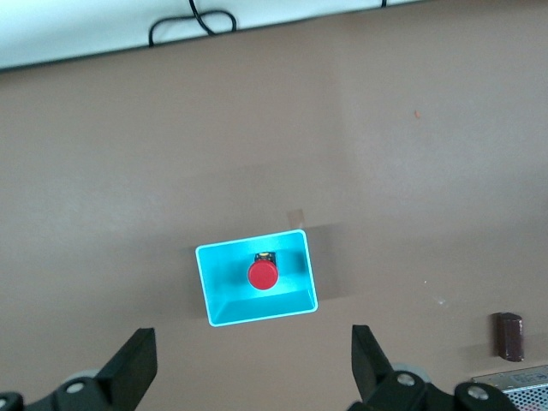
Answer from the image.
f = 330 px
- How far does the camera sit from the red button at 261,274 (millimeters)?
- Estimated at 412 millimeters.
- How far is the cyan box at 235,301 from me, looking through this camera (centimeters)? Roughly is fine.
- Somewhere near 49 centimeters.
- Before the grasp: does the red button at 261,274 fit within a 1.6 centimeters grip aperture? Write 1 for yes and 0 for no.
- 0
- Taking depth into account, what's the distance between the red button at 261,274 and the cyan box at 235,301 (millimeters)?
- Just about 105 millimeters.
